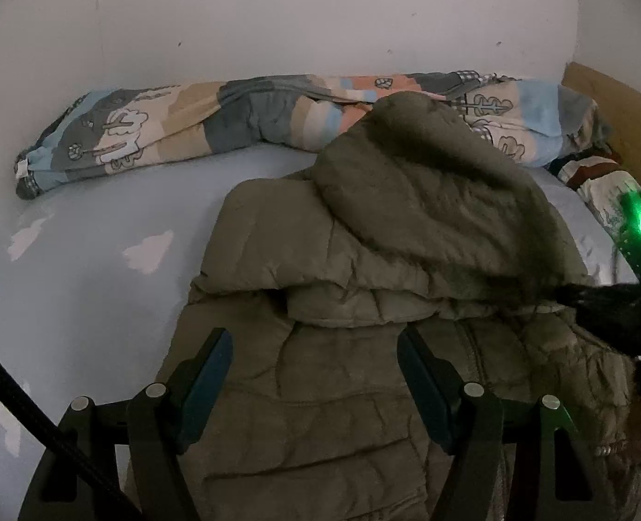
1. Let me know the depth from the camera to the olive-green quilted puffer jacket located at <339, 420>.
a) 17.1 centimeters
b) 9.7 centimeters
a)
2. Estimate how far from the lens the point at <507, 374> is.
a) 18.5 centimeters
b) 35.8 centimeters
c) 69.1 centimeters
a)
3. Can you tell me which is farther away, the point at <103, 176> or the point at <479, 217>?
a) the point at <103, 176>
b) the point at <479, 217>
a)
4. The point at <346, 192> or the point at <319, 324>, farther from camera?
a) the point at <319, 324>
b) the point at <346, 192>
b)
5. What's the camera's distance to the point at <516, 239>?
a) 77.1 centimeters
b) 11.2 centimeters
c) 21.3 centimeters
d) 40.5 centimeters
c)
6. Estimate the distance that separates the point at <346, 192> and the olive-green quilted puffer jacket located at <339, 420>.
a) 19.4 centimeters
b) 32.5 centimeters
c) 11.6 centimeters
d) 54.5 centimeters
a)
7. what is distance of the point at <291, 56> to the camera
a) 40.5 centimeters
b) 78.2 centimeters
b)
